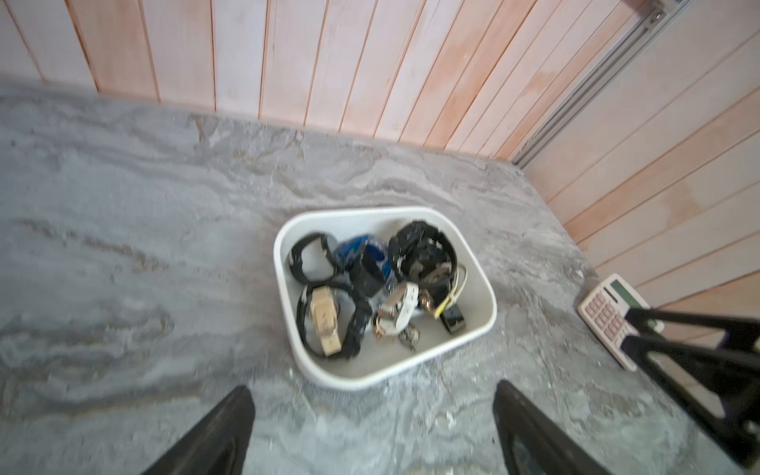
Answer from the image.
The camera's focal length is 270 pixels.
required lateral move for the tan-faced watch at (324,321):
Left.
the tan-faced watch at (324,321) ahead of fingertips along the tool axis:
111 mm.
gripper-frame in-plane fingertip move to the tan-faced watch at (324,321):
Left by 41 mm; down by 69 mm.
